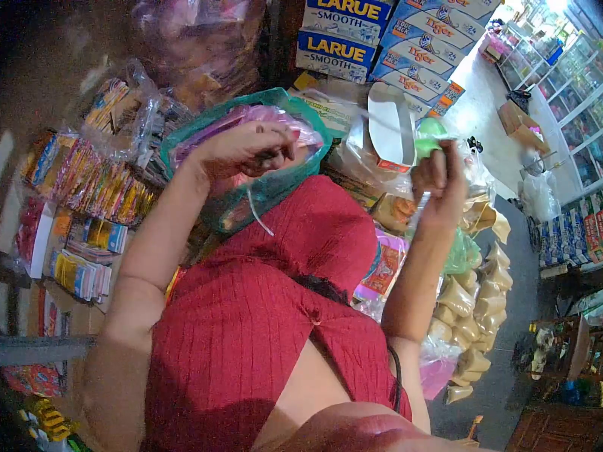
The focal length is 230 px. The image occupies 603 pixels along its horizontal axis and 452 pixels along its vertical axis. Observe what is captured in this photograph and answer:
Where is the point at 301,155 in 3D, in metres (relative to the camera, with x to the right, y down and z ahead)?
(0.000, -0.128, 0.409)

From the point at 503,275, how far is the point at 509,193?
3.526 ft

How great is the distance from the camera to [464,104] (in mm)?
1530

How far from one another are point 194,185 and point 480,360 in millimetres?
1239

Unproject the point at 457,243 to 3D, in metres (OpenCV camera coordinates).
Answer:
(0.626, 0.067, 0.780)

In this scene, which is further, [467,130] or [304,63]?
[467,130]

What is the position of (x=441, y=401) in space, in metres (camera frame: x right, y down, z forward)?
(0.680, 0.875, 0.747)

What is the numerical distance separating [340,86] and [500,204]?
1540 millimetres

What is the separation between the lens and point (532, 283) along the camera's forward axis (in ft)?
3.098

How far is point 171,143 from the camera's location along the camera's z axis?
0.422m

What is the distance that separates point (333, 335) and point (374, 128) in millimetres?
540

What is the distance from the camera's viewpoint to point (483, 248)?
999 mm

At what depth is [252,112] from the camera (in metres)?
0.413

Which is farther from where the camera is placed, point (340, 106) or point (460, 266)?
point (460, 266)

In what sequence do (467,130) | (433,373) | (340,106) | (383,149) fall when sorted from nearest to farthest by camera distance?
(383,149) → (340,106) → (433,373) → (467,130)

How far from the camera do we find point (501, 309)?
0.683m

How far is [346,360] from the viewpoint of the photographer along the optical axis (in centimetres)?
18.2

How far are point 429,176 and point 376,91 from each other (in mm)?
506

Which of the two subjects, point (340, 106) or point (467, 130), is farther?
point (467, 130)

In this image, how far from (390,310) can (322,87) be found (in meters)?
0.646

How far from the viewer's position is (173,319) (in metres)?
0.173

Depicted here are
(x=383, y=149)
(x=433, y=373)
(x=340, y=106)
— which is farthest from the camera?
(x=433, y=373)

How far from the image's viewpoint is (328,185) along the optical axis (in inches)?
21.26
